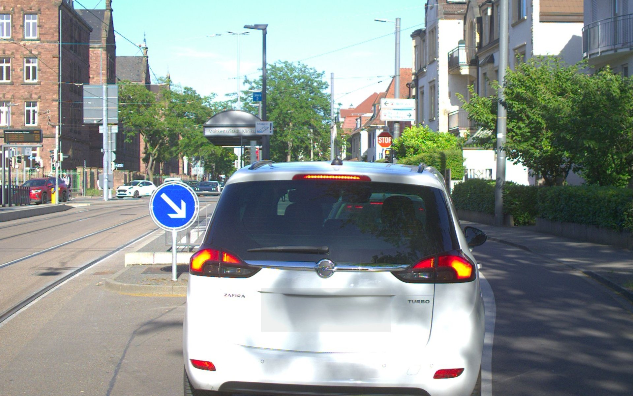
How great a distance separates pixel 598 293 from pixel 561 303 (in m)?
1.48

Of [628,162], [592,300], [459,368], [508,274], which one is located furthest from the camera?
[628,162]

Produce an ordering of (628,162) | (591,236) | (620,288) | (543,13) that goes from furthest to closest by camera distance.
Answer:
(543,13) > (628,162) > (591,236) > (620,288)

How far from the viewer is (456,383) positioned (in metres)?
6.20

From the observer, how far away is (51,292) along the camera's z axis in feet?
50.6

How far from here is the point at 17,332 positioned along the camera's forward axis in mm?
11129

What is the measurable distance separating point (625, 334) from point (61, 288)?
7.80 m

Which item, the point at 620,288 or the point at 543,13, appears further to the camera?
the point at 543,13

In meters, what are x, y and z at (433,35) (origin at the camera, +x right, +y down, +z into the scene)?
(7.69, -10.12, 72.88)

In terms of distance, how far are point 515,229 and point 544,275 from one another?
14.0 m

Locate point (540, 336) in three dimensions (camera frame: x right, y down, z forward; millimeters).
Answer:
(2300, 1437, 11508)

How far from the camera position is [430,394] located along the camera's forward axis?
6180mm

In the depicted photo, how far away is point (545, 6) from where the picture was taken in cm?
4947

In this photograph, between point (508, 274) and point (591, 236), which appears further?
point (591, 236)

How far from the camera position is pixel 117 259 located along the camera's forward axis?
67.7ft

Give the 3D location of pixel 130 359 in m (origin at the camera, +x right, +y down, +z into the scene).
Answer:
(-1.55, 1.39, 9.52)

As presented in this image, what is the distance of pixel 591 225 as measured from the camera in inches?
1063

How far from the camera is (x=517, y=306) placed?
14045mm

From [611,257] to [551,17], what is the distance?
29.1m

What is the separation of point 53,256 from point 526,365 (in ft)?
45.6

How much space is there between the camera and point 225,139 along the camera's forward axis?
35566 millimetres

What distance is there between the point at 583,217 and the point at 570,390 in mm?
19626

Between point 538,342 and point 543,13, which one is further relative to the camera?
point 543,13
